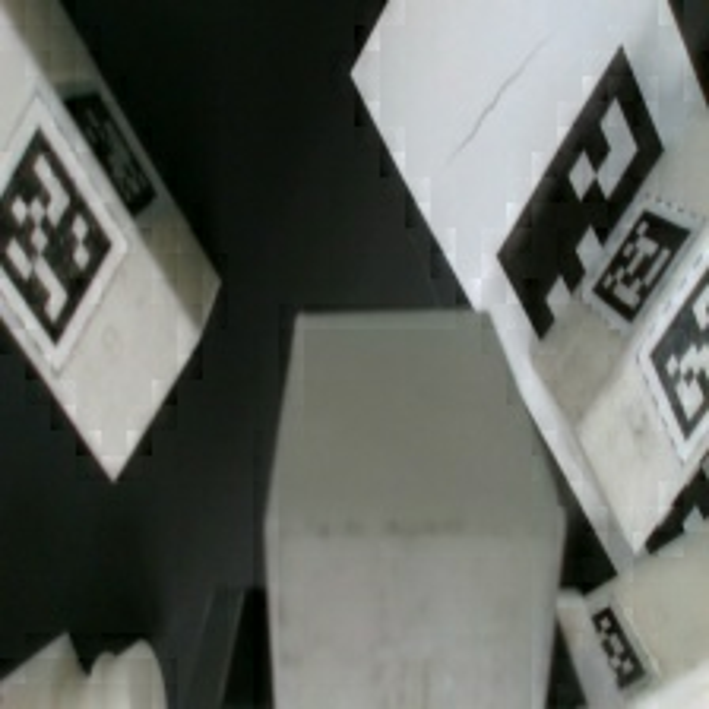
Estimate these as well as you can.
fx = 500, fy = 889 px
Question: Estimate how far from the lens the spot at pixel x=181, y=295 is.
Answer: 117 mm from the camera.

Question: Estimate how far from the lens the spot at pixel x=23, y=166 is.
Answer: 106 mm from the camera.

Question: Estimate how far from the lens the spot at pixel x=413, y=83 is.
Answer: 142 mm from the camera.

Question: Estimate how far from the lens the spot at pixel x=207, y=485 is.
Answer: 157 mm from the camera.

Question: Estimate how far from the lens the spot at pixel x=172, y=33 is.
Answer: 134 mm from the camera.

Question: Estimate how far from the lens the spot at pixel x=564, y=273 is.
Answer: 157 mm from the camera.

